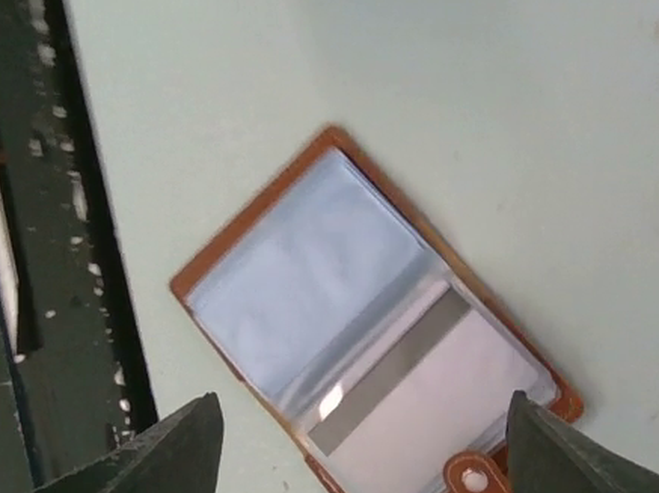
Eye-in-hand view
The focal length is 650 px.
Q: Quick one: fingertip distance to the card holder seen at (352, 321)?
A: It's 4.7 in.
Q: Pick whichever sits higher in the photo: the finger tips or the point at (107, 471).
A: The finger tips are higher in the photo.
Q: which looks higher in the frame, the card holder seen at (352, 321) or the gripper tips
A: The card holder seen at (352, 321) is higher in the frame.
